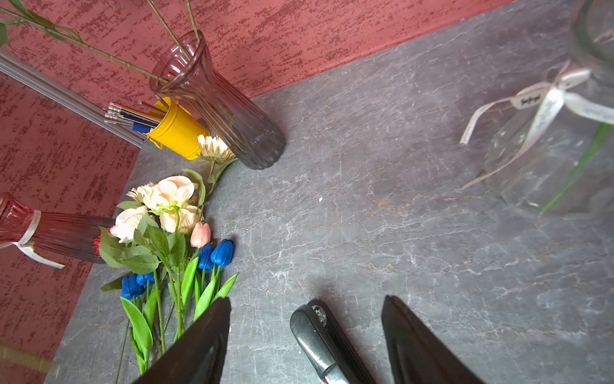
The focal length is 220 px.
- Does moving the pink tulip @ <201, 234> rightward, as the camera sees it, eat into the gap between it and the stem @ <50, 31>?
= no
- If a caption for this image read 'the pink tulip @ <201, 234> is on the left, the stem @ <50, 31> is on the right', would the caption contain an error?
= yes
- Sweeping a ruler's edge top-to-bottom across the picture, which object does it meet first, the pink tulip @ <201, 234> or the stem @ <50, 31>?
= the stem
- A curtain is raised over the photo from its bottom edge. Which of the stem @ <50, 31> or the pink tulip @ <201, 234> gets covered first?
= the pink tulip
